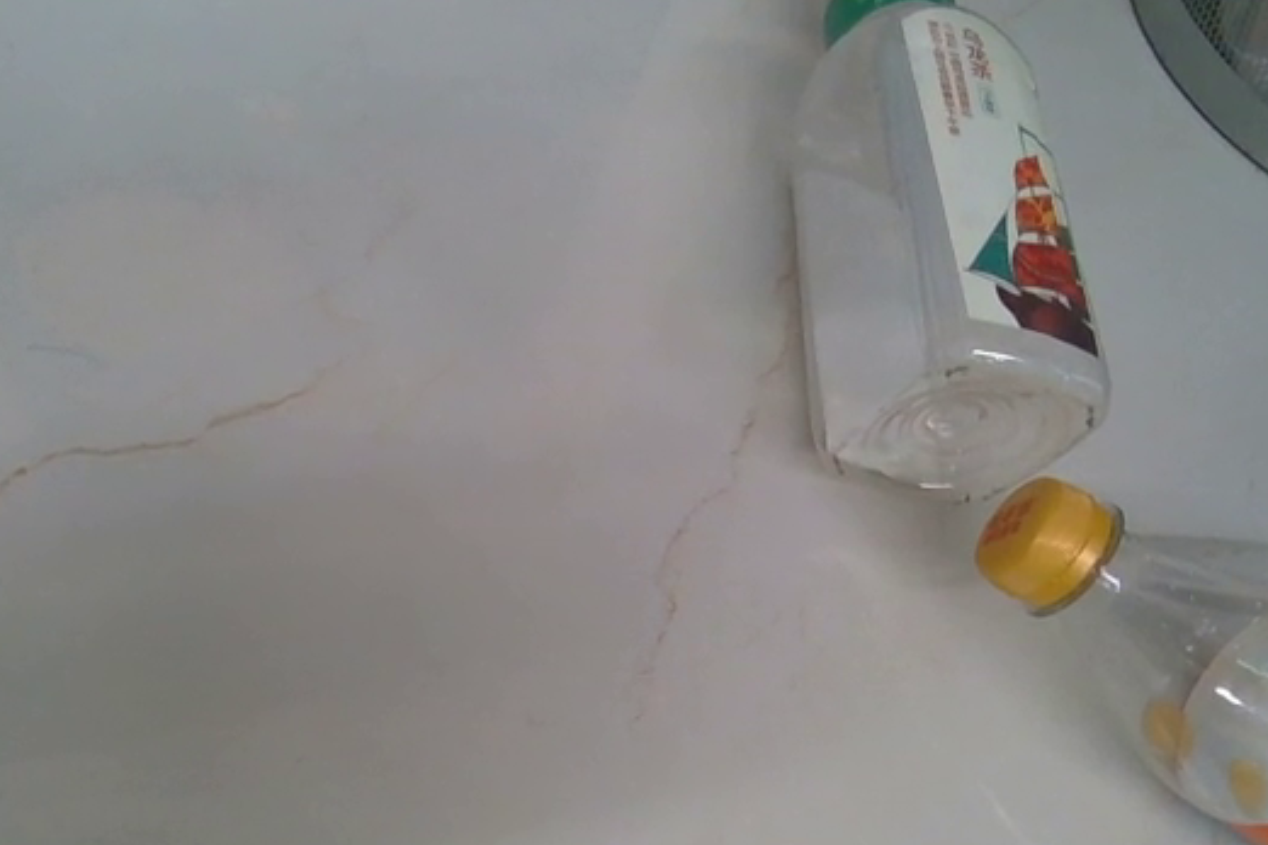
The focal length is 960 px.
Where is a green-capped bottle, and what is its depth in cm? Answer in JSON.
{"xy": [946, 224], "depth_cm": 22.5}
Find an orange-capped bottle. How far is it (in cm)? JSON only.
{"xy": [1210, 690], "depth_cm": 23.9}
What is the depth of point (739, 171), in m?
0.309
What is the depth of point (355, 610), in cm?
22.2
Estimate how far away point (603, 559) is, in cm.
24.2
